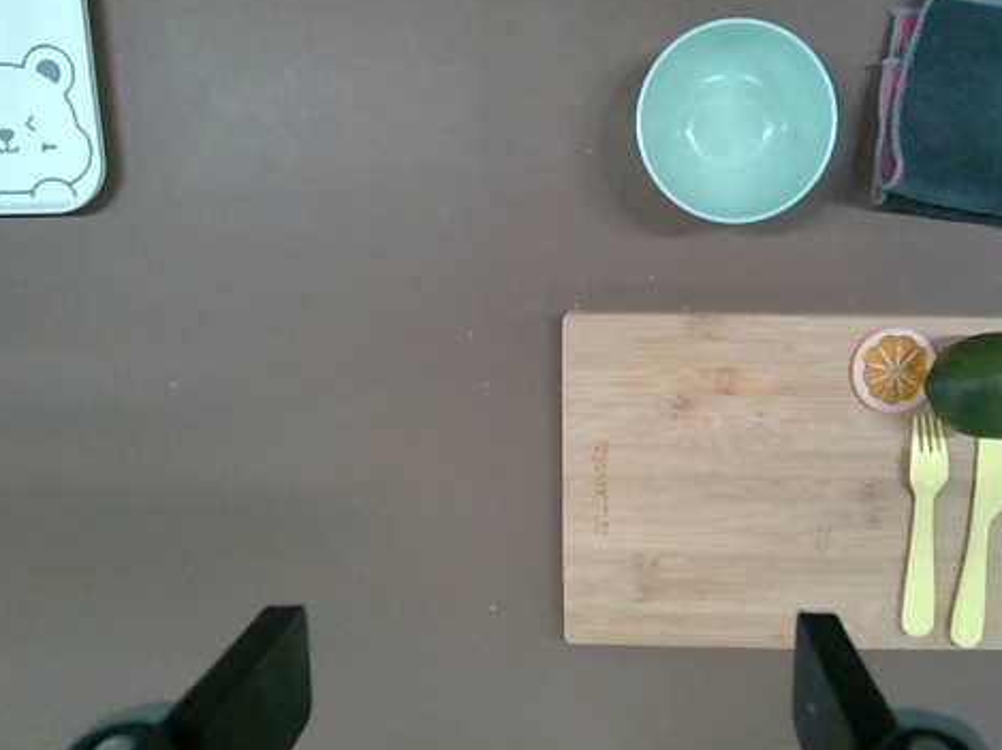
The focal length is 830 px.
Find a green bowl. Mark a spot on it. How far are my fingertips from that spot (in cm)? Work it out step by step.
Where the fingertips would meet: at (559, 631), depth: about 16.4 cm
Green bowl: at (740, 97), depth: about 53.0 cm
Forward = object depth - fingertip depth = 53.0 - 16.4 = 36.6 cm
Right of the fingertips: about 9.2 cm
Down from the fingertips: about -20.9 cm
Distance = sqrt(forward^2 + right^2 + down^2) = sqrt(36.6^2 + 9.2^2 + (-20.9)^2) = 43.1 cm
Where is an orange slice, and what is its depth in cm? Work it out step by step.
Position in the image: (891, 364)
Edge pixels: (880, 411), (901, 328)
Apparent size = sqrt((901 - 880)^2 + (411 - 328)^2) = 86 px
Actual size: about 5.7 cm
Depth = focal length * actual size / apparent size = 830 * 5.7 / 86 = 55.0 cm
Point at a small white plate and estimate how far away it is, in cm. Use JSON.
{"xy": [13, 118], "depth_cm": 55.8}
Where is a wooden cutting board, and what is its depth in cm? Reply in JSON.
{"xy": [740, 498], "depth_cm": 57.1}
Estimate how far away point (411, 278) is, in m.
0.570
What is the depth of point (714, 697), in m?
0.610
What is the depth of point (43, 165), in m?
0.562
